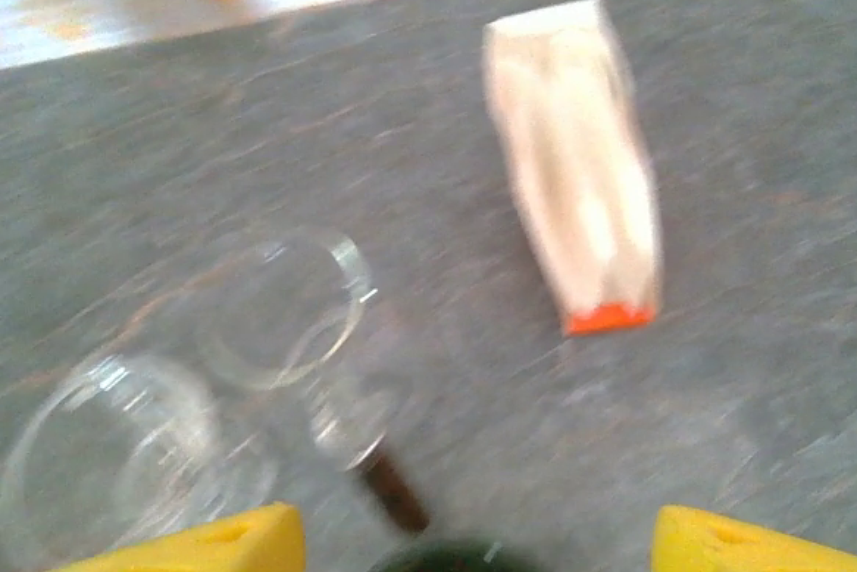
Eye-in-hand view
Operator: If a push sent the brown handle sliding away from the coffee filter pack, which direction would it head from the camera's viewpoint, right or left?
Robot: Left.
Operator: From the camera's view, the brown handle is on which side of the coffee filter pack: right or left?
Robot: Left.
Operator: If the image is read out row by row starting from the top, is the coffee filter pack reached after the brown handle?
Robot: No.
